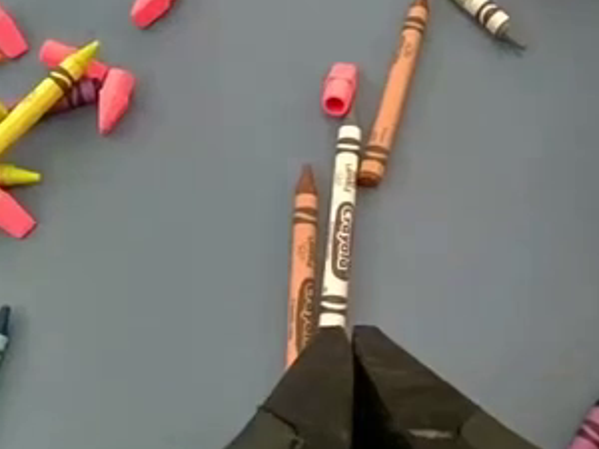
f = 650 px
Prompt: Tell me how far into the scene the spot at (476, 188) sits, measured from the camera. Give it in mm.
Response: Maybe 239 millimeters.

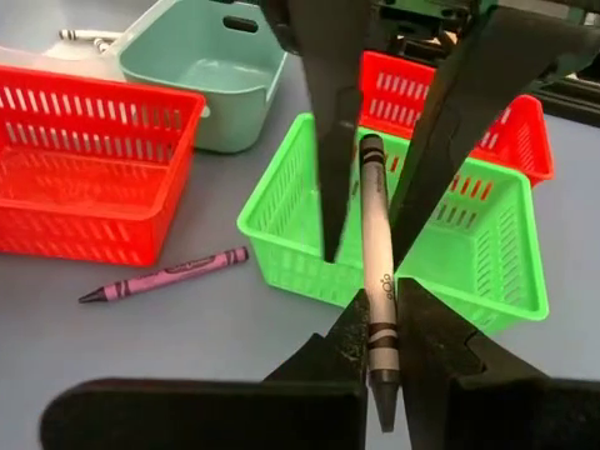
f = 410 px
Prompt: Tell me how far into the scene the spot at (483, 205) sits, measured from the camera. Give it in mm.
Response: Maybe 260 millimeters.

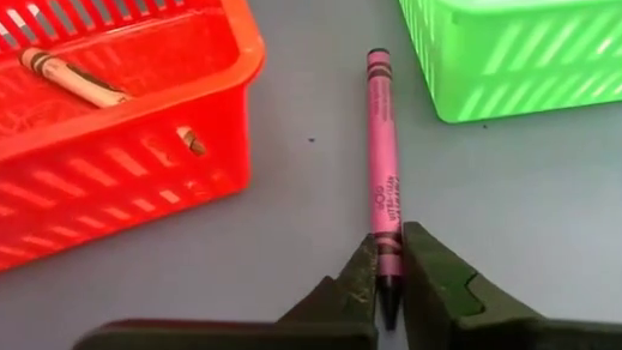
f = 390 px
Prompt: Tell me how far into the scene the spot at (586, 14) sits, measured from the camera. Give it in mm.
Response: Maybe 81 millimeters.

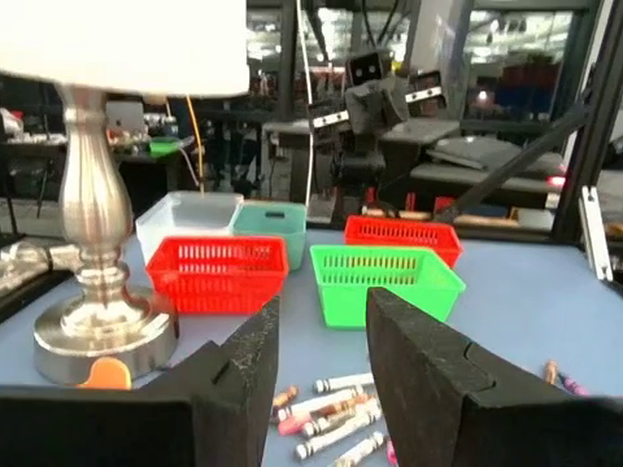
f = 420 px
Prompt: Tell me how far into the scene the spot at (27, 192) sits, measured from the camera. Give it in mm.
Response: Maybe 3437 millimeters.

